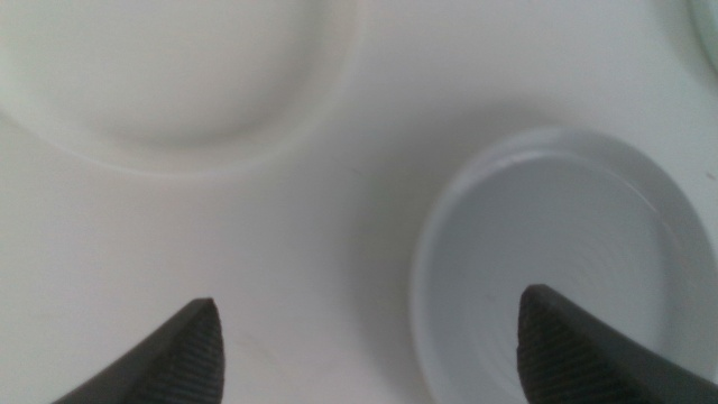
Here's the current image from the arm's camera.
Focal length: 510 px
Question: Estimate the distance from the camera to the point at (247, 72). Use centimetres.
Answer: 24.9 centimeters

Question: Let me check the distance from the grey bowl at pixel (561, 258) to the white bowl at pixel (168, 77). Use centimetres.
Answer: 22.2 centimeters

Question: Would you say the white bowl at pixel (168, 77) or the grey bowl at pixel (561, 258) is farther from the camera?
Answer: The grey bowl

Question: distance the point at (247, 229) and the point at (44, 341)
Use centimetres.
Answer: 9.7 centimeters

